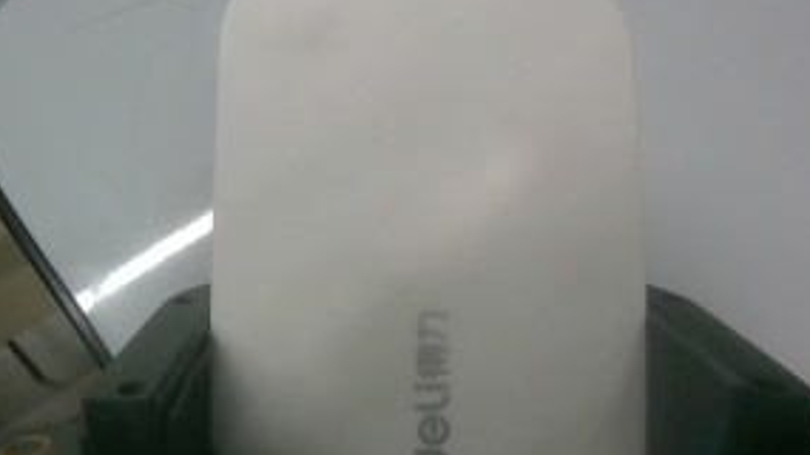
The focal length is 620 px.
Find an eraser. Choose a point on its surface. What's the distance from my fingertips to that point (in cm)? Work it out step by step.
Where the fingertips would meet: at (413, 325), depth ≈ 11.4 cm
Eraser: at (427, 228), depth ≈ 8.5 cm
Ahead = object depth - fingertip depth = 8.5 - 11.4 = -2.9 cm
Right of the fingertips ≈ 0.0 cm
Down from the fingertips ≈ -1.5 cm
Distance = √(ahead² + right² + down²) = √((-2.9)² + 0.0² + (-1.5)²) = 3.3 cm
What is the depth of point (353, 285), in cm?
8.5
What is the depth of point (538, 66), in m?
0.087
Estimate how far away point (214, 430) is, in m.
0.085
